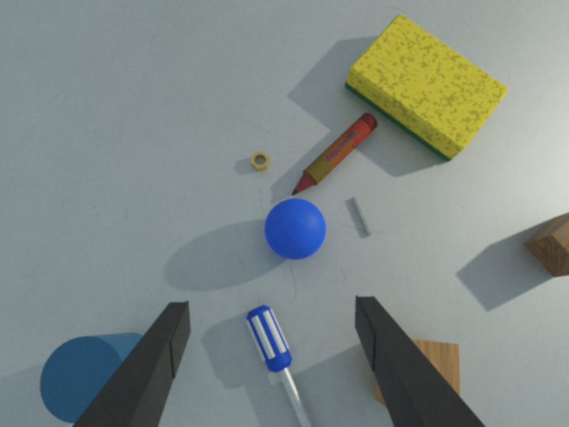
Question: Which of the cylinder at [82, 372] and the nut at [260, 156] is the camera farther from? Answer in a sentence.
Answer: Of the cylinder at [82, 372] and the nut at [260, 156], the more remote from the camera is the nut.

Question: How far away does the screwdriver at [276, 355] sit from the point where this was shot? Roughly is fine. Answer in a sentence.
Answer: Along the camera's viewing axis, the screwdriver at [276, 355] is 27 cm out.

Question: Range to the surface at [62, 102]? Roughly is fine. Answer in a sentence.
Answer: The range from the camera to the surface at [62, 102] is 33 cm.

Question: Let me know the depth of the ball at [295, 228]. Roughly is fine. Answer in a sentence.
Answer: From the viewpoint of this photo, the ball at [295, 228] is 27 cm away.

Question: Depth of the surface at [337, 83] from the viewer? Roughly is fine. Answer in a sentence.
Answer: Along the camera's viewing axis, the surface at [337, 83] is 34 cm out.

